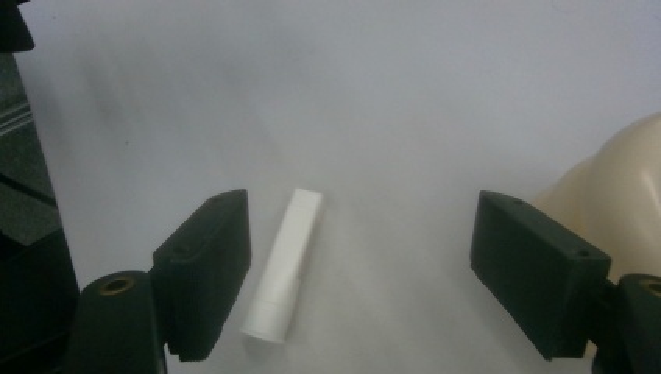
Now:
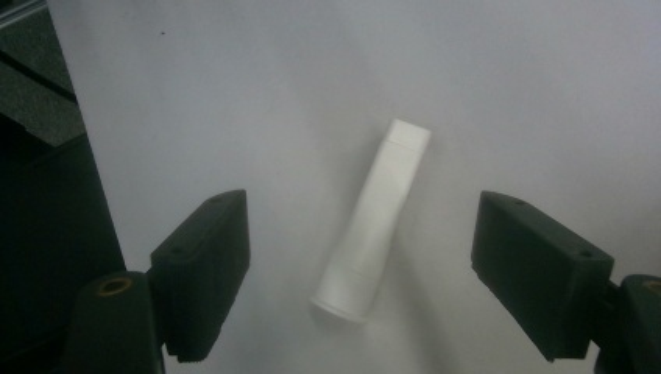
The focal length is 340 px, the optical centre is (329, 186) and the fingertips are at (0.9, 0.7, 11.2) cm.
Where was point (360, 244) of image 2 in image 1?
[274, 282]
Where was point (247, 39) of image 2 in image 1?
[190, 140]
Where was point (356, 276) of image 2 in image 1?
[273, 306]
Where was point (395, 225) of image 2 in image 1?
[301, 265]
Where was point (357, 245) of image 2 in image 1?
[273, 283]
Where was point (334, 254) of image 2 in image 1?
[257, 293]
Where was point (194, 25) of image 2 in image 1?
[151, 134]
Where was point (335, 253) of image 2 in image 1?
[258, 291]
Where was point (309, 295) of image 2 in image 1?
[238, 327]
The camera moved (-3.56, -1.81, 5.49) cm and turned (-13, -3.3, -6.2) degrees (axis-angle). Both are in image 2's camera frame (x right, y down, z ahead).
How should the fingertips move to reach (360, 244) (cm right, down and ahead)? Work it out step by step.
In image 1: (274, 282)
Lens distortion: small
Without the rotation = (274, 282) rotated by (13, 3.3, 6.2) degrees = (290, 197)
Parallax in x = 290 − 360 = -70 px
Pixels from centre = 290 − 329 = -39 px
Depth = (focal length × move right − pixels from centre × move ahead) ÷ parallax = (340 × (-3.56) − (-39) × 5.49) ÷ (-70) = (-1210.4 − (-214.11)) ÷ (-70) = -996.29 ÷ (-70) = 14.2 cm
Right of the camera = (x − centre x) × depth ÷ focal length = (360 − 329) × 14.2 ÷ 340 = 1.3 cm
Down from the camera = (y − centre y) × depth ÷ focal length = (244 − 186) × 14.2 ÷ 340 = 2.4 cm
From the fingertips = (right, down, depth) − fingertips = (1.3, 2.4, 14.2) − (0.9, 0.7, 11.2) = (0.4, 1.7, 3.0) cm
Between the fingers? no
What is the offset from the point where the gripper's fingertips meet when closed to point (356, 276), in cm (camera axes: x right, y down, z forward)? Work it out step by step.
In image 1: (273, 306)
Lens distortion: small
Without the rotation = (273, 306) rotated by (13, 3.3, 6.2) degrees = (287, 219)
Parallax in x = 287 − 356 = -69 px
Pixels from centre = 287 − 329 = -42 px
Depth = (focal length × move right − pixels from centre × move ahead) ÷ parallax = (340 × (-3.56) − (-42) × 5.49) ÷ (-69) = (-1210.4 − (-230.58)) ÷ (-69) = -979.82 ÷ (-69) = 14.2 cm
Right of the camera = (x − centre x) × depth ÷ focal length = (356 − 329) × 14.2 ÷ 340 = 1.1 cm
Down from the camera = (y − centre y) × depth ÷ focal length = (276 − 186) × 14.2 ÷ 340 = 3.8 cm
From the fingertips = (right, down, depth) − fingertips = (1.1, 3.8, 14.2) − (0.9, 0.7, 11.2) = (0.2, 3.1, 3.0) cm
Between the fingers? no
